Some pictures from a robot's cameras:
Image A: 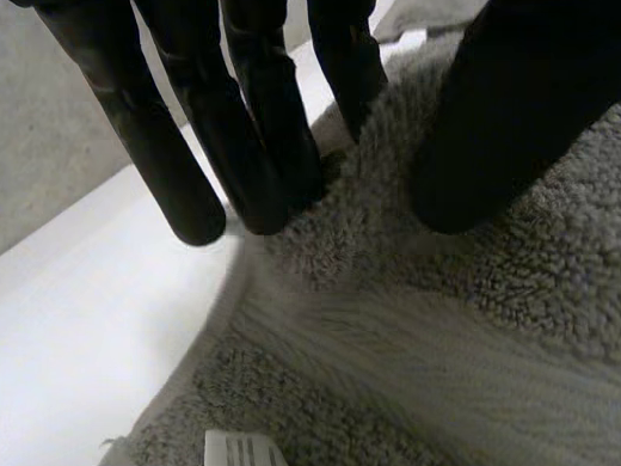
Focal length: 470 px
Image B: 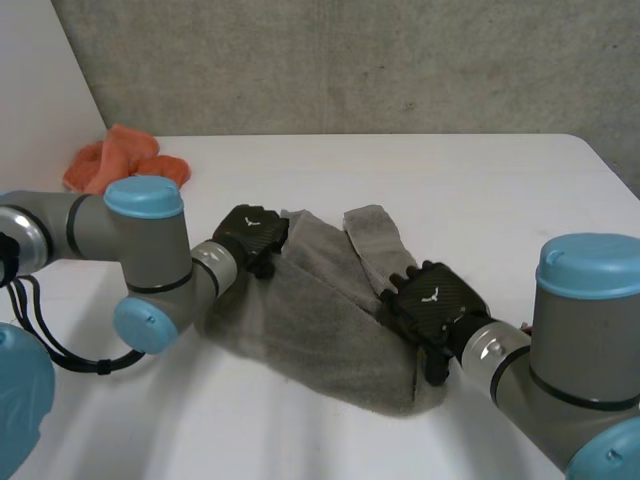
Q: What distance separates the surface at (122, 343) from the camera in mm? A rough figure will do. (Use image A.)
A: About 211 mm.
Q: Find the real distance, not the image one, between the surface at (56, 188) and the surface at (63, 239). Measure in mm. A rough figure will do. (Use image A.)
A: About 136 mm.
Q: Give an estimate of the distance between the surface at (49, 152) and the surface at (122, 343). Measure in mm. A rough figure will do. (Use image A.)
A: About 384 mm.
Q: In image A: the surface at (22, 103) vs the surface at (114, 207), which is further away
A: The surface at (22, 103).
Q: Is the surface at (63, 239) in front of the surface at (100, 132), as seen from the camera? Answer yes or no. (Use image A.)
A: Yes.
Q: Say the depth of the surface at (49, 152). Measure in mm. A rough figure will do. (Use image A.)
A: About 511 mm.
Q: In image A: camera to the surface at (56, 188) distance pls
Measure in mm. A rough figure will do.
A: About 520 mm.
